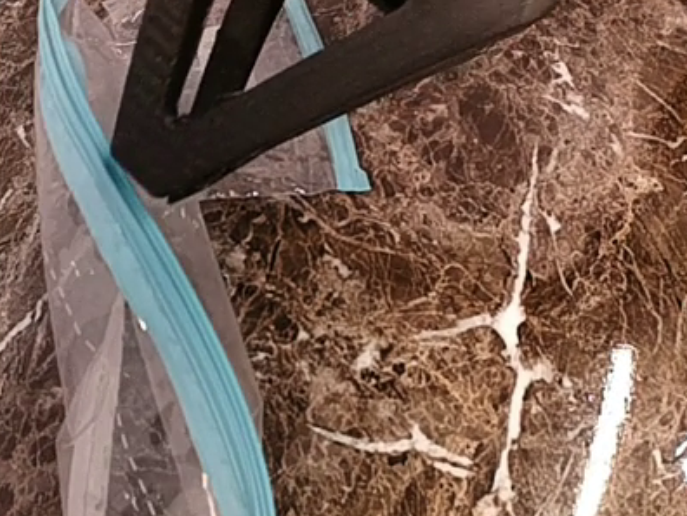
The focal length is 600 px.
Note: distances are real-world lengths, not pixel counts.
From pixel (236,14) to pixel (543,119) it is 0.22 m.
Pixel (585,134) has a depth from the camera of 0.31 m.
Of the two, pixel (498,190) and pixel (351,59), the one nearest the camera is pixel (351,59).
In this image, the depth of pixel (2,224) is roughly 0.31 m.
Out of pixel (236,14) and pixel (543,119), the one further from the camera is pixel (543,119).
